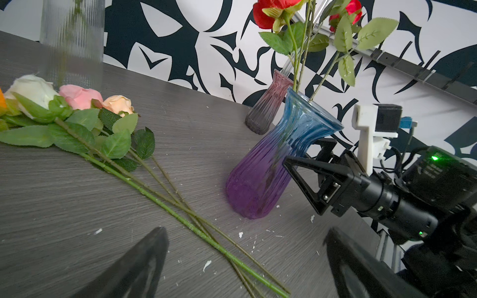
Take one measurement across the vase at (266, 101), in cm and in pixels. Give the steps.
Physical span ≈ 7.6 cm
Endpoints: (260, 97), (278, 108)
Span in the image = sqrt((278 - 260)^2 + (108 - 97)^2) = 21 px
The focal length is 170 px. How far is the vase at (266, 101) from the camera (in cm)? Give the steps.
Distance = focal length * physical span / span in the image = 170 * 7.6 / 21 = 61.5 cm
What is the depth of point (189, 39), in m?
0.568
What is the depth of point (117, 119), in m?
0.281
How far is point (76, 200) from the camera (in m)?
0.202
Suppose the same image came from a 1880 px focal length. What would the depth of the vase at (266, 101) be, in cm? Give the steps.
Distance = focal length * physical span / span in the image = 1880 * 7.6 / 21 = 680.4 cm
